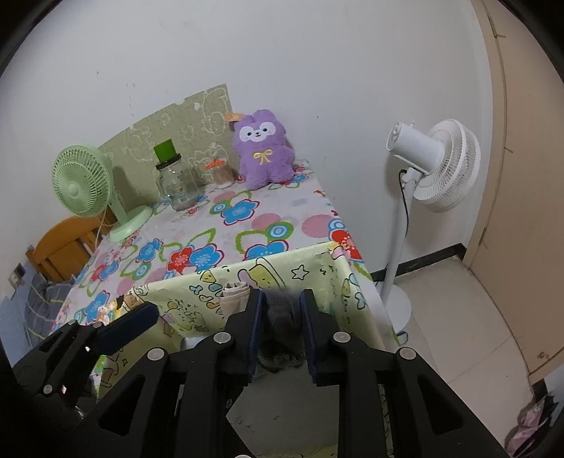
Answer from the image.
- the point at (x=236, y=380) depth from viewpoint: 65 millimeters
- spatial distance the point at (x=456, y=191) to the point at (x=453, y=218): 605 millimeters
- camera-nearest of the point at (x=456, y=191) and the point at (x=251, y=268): The point at (x=251, y=268)
